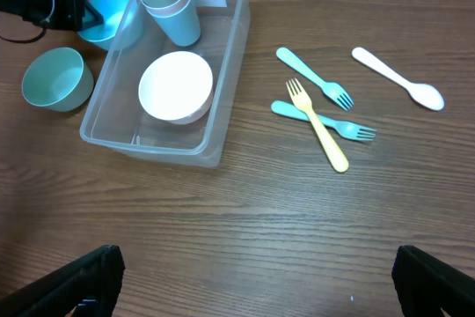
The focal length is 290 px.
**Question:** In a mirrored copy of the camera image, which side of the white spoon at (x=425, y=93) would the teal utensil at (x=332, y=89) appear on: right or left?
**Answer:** right

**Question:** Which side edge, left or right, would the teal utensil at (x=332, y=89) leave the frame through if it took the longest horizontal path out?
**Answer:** left

